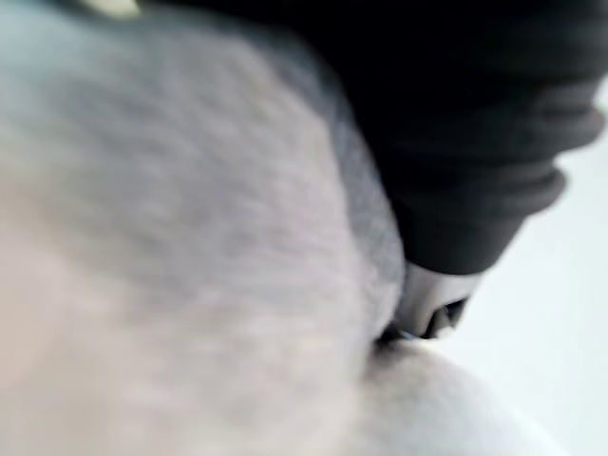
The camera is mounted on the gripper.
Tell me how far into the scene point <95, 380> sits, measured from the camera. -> 7.1 cm
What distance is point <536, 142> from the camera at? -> 6.3 cm
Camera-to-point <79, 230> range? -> 7.5 cm
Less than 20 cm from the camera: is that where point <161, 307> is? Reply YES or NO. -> YES
